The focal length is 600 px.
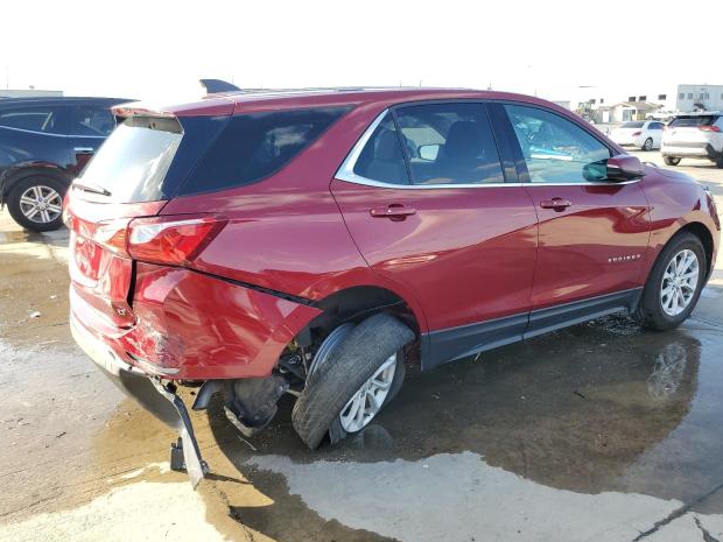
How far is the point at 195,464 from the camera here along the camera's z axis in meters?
2.64

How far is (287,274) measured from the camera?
8.69 ft

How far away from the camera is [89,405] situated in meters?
3.67

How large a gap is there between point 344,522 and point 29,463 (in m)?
1.70

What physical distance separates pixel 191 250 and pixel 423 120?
1547 mm

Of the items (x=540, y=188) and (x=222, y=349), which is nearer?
(x=222, y=349)

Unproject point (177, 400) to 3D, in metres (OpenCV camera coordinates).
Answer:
(-0.84, 0.59, 2.74)

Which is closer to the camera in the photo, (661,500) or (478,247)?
(661,500)

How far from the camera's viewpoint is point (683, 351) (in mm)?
4377

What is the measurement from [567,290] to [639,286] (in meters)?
0.89

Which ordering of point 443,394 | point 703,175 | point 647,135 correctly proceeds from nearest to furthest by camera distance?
point 443,394, point 703,175, point 647,135

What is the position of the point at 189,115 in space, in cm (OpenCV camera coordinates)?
(-76, -69, 266)

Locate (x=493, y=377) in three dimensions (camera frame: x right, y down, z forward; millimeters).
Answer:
(884, 708, 3982)

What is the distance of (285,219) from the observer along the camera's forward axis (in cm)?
265

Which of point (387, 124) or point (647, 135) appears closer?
point (387, 124)

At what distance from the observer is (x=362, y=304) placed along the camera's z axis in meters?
3.14

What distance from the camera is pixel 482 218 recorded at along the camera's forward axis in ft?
10.9

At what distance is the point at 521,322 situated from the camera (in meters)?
3.70

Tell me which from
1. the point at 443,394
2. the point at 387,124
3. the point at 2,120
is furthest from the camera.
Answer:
the point at 2,120

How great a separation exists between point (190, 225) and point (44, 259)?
5.70 meters

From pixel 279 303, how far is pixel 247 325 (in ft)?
0.55

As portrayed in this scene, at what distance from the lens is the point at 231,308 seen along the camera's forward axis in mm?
2552

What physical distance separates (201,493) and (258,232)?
1270 mm
